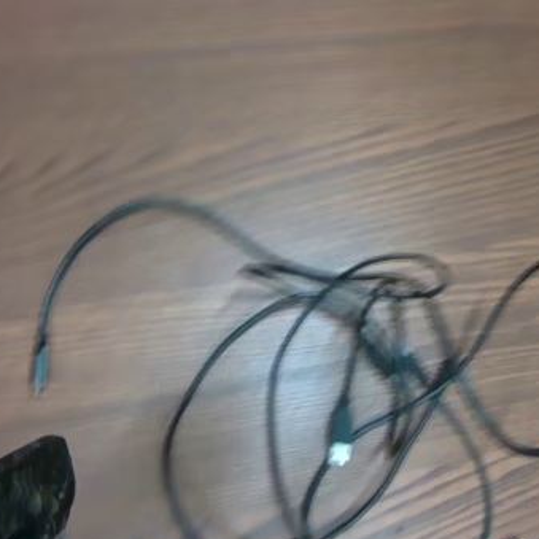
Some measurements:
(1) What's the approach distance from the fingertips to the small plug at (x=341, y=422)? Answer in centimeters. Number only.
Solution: 22.7
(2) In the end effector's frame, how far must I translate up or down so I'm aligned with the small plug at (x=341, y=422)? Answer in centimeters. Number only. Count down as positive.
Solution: 18.4
